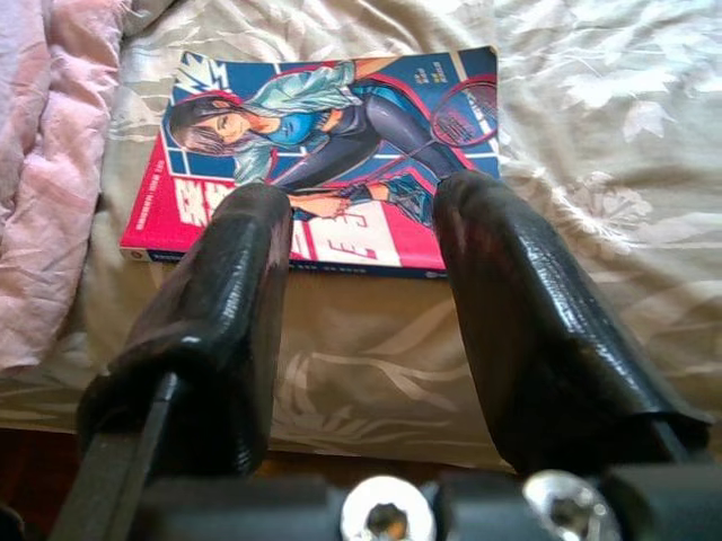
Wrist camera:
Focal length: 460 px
### What distance is the spot at x=157, y=115 from the camera at?
Approx. 296 millimetres

### What distance separates the spot at x=348, y=85 from the spot at x=8, y=67?
Approx. 204 millimetres

### Is the spot at x=369, y=126 nearer to the point the photo was taken from than the spot at x=240, y=33? (Y/N)
Y

### So how far away from us is the spot at x=348, y=85 in this picture?
Approx. 287 millimetres

### Find the depth of the spot at x=8, y=67.
Approx. 267 millimetres

### does the spot at x=580, y=220 exceed 100 millimetres in distance from the camera
(Y/N)
Y

